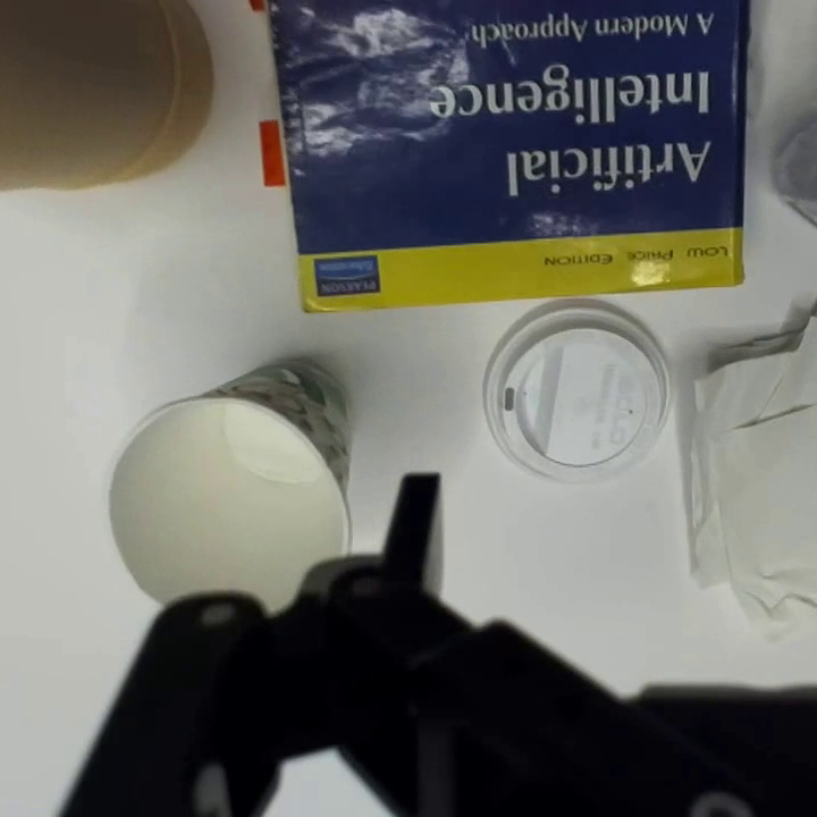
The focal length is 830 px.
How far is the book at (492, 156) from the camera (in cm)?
32.8
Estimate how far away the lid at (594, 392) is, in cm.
39.9
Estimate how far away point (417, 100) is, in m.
0.322
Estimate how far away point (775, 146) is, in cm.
37.6
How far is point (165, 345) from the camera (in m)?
0.388
